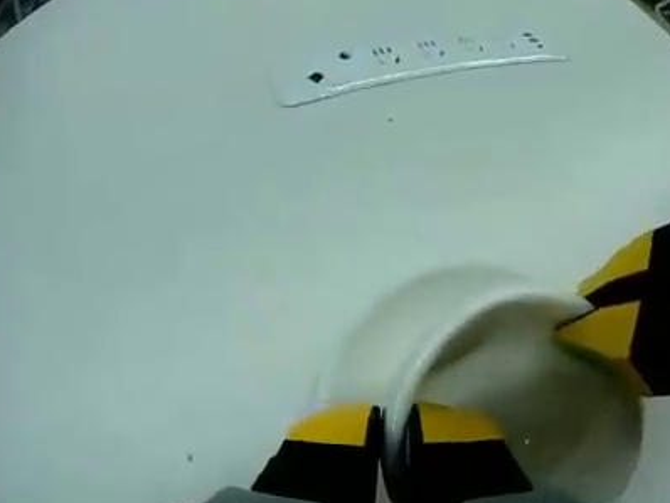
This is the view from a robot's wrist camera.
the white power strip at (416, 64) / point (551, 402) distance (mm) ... 260
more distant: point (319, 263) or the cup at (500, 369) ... point (319, 263)
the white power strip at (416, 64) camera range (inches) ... 10
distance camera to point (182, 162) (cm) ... 22
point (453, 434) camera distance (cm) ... 8
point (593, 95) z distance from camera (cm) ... 25
